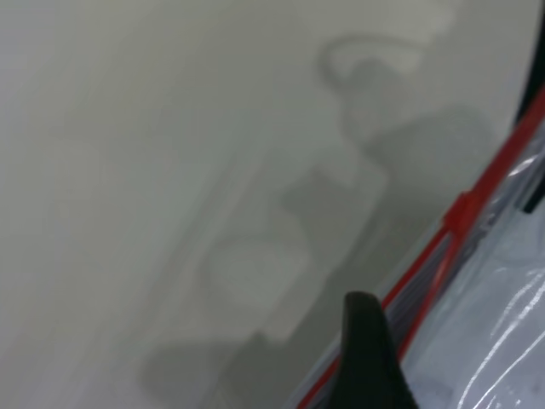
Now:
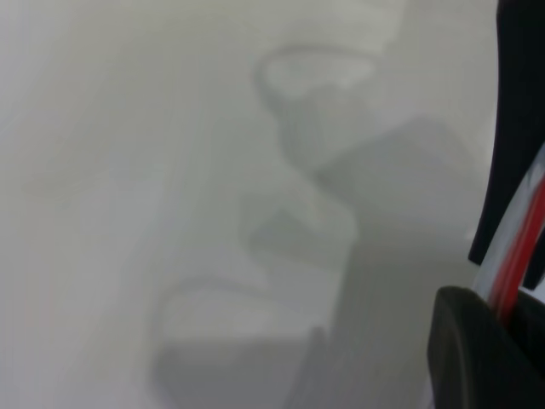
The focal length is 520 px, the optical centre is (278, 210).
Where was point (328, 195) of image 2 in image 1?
[370, 145]
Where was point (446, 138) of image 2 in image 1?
[478, 110]
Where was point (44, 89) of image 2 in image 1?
[138, 27]
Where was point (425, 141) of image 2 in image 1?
[459, 110]
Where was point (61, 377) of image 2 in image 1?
[133, 262]
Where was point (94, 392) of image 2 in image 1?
[159, 277]
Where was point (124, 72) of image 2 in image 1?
[207, 22]
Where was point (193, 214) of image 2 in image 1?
[254, 146]
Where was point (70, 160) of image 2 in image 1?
[155, 89]
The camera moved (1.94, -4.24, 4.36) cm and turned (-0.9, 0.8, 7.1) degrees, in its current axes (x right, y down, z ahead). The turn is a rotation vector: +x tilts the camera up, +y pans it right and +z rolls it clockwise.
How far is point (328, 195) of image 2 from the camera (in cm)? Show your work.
Same point in image 1: (370, 145)
Lens distortion: small
Corrected for the turn = (370, 145) rotated by (0.9, -0.8, -7.1) degrees = (354, 126)
Disparity in y = 126 − 195 = -69 px
Pixels from centre = 126 − 210 = -84 px
Depth = (focal length × move down − pixels from centre × move ahead) / disparity = (520 × (-4.24) − (-84) × 4.36) / (-69) = (-2204.8 − (-366.24)) / (-69) = -1838.56 / (-69) = 26.6 cm
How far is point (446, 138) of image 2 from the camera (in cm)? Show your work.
Same point in image 1: (478, 110)
Lens distortion: small
Corrected for the turn = (478, 110) rotated by (0.9, -0.8, -7.1) degrees = (456, 79)
Disparity in y = 79 − 138 = -59 px
Pixels from centre = 79 − 210 = -131 px
Depth = (focal length × move down − pixels from centre × move ahead) / disparity = (520 × (-4.24) − (-131) × 4.36) / (-59) = (-2204.8 − (-571.16)) / (-59) = -1633.64 / (-59) = 27.7 cm
